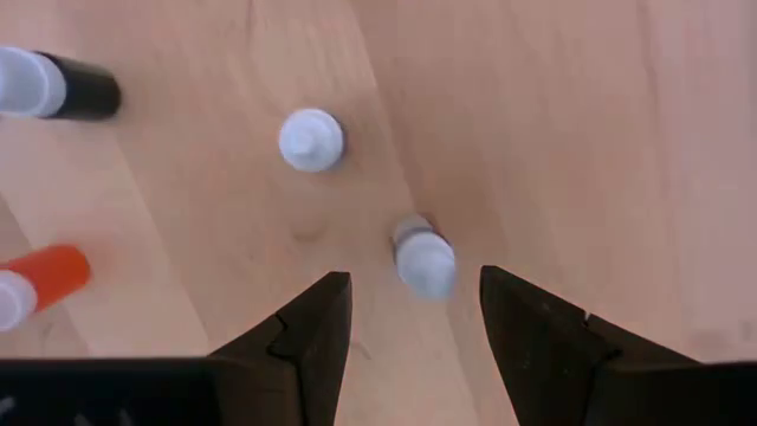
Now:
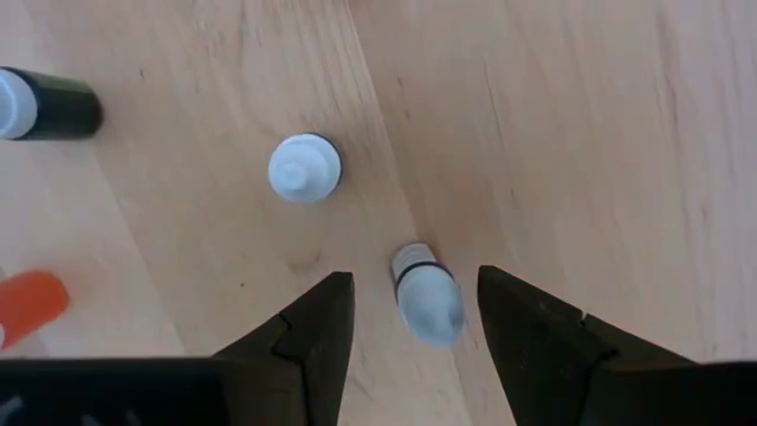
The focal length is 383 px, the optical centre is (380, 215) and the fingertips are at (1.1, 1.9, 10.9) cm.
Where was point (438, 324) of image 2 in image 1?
[434, 281]
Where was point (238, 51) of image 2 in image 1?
[247, 37]
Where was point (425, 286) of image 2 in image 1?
[422, 249]
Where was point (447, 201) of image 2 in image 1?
[443, 178]
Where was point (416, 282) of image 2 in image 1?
[415, 245]
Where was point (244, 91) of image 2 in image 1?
[253, 72]
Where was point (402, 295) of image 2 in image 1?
[401, 258]
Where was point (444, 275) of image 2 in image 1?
[440, 240]
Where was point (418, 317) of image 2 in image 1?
[415, 275]
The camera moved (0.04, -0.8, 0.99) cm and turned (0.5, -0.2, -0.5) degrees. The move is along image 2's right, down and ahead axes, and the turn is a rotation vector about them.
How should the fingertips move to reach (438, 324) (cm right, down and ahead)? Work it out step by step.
Match in image 1: (434, 281)
Lens distortion: small
With the camera's turn undone = (434, 281) rotated by (-0.5, 0.2, 0.5) degrees = (435, 285)
Shift in y = 285 - 324 = -39 px
Pixels from centre = 285 - 215 = 70 px
Depth = (focal length * move down - pixels from centre * move ahead) / shift = (383 * (-0.8) - 70 * 0.99) / (-39) = (-306.4 - 69.3) / (-39) = -375.7 / (-39) = 9.6 cm
Right of the camera = (x - centre x) * depth / focal length = (438 - 380) * 9.6 / 383 = 1.5 cm
Down from the camera = (y - centre y) * depth / focal length = (324 - 215) * 9.6 / 383 = 2.7 cm
From the fingertips = (right, down, depth) - fingertips = (1.5, 2.7, 9.6) - (1.1, 1.9, 10.9) = (0.4, 0.8, -1.3) cm
Is that point where the fingertips would close? yes
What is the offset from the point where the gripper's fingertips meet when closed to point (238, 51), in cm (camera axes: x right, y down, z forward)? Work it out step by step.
Match in image 1: (247, 37)
Lens distortion: small
With the camera's turn undone = (247, 37) rotated by (-0.5, 0.2, 0.5) degrees = (251, 40)
Shift in x = 251 - 238 = 13 px
Pixels from centre = 251 - 380 = -129 px
Depth = (focal length * move right - pixels from centre * move ahead) / shift = (383 * 0.04 - (-129) * 0.99) / 13 = (15.32 - (-127.71)) / 13 = 143.03 / 13 = 11.0 cm
Right of the camera = (x - centre x) * depth / focal length = (238 - 380) * 11.0 / 383 = -4.1 cm
Down from the camera = (y - centre y) * depth / focal length = (51 - 215) * 11.0 / 383 = -4.7 cm
From the fingertips = (right, down, depth) - fingertips = (-4.1, -4.7, 11.0) - (1.1, 1.9, 10.9) = (-5.2, -6.6, 0.1) cm
Is that point where the fingertips would close? no
